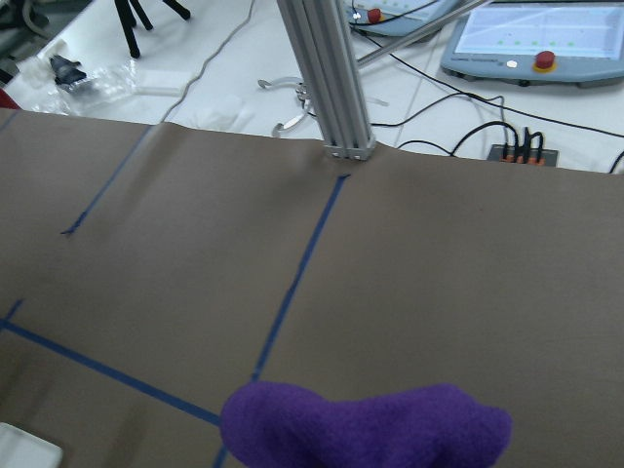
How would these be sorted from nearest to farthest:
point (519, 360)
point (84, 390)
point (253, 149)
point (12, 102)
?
point (519, 360) < point (84, 390) < point (253, 149) < point (12, 102)

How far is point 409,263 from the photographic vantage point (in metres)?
0.516

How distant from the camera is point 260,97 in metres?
0.946

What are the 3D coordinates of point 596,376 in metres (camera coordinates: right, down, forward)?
(0.253, 0.129, 0.401)

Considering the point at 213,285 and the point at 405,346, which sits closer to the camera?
the point at 405,346

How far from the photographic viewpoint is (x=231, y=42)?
1.101m

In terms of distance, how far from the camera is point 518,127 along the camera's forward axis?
2.348ft

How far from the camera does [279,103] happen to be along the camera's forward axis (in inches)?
36.10

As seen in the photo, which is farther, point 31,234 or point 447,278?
point 31,234

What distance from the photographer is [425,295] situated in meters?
0.489

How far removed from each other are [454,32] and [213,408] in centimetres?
77.3

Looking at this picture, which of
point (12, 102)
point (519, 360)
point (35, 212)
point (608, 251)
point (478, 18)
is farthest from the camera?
point (12, 102)

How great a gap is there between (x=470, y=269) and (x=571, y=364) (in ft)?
0.428

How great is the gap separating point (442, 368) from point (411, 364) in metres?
0.029

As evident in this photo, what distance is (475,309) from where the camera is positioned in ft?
1.528

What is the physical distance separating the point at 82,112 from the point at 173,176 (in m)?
0.553

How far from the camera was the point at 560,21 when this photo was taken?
2.582ft

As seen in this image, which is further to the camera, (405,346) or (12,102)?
(12,102)

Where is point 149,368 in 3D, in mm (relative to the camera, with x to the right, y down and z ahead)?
(-192, 160, 530)

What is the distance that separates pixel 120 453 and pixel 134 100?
0.836 m

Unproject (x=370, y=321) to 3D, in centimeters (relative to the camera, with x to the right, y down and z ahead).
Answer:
(6.3, 9.6, 48.9)

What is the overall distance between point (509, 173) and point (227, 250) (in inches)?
14.54

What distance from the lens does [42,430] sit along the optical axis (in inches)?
20.55
